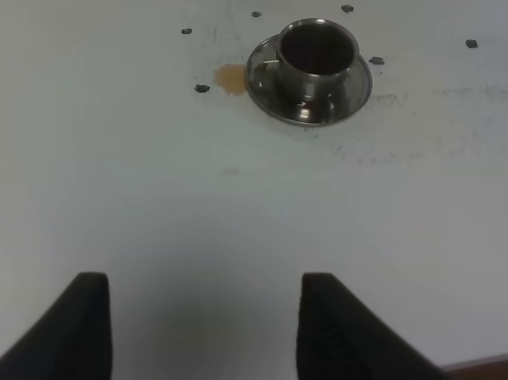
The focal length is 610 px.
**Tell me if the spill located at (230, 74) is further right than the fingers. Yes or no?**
Yes.

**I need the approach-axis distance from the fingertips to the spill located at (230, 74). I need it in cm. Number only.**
34.6

